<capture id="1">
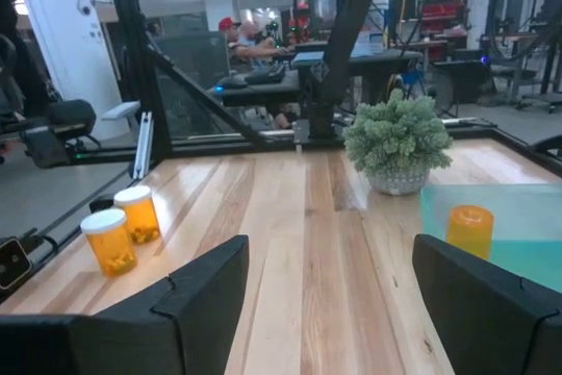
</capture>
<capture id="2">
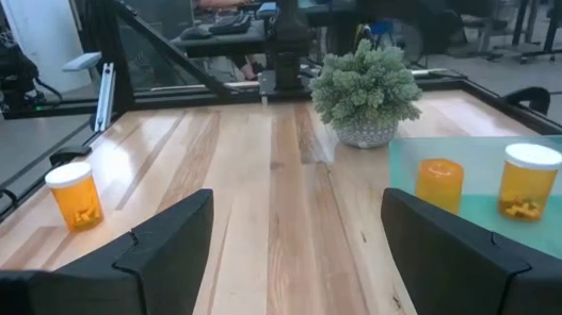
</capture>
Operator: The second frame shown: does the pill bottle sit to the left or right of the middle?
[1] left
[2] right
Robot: 2
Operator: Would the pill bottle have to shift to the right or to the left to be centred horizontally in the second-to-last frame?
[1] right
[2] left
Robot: 1
